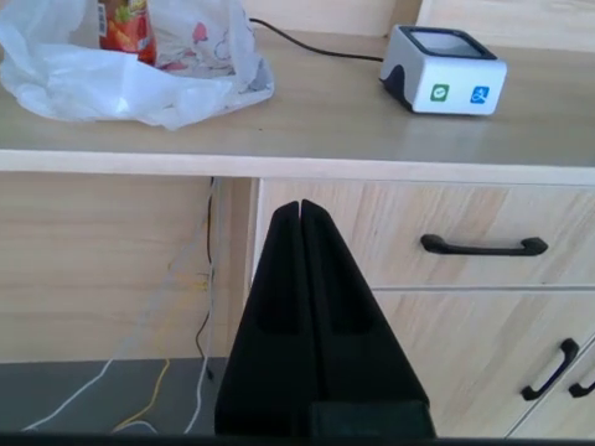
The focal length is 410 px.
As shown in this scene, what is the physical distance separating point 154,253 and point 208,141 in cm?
68.4

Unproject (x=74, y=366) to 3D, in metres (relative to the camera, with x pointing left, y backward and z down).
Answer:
(0.630, -1.088, 0.405)

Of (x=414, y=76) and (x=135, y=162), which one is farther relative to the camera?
(x=414, y=76)

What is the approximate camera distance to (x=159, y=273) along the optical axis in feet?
3.122

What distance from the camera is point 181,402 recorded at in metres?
1.051

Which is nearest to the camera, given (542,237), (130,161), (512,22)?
(130,161)

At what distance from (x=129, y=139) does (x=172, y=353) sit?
0.983 meters

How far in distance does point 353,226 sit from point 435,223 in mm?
71

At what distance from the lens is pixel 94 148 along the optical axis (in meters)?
0.277

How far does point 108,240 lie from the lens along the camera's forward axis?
88.1 centimetres

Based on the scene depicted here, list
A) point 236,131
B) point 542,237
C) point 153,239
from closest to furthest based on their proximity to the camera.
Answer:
1. point 236,131
2. point 542,237
3. point 153,239

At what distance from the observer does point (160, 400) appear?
1.046m

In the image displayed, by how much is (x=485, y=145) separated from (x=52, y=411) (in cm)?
117.3

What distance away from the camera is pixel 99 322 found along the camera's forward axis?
103.0 centimetres

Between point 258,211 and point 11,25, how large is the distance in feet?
0.842

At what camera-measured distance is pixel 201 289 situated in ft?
3.265

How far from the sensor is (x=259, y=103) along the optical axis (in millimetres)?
361

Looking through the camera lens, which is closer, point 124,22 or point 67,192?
point 124,22

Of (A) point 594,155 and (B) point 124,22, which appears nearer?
(A) point 594,155

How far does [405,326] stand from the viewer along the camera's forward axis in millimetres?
435

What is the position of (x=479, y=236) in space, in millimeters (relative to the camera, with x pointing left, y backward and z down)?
(-158, -367, 12)

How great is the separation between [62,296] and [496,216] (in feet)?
3.245

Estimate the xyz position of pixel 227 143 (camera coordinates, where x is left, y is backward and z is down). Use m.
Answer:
(0.053, -0.298, -0.059)
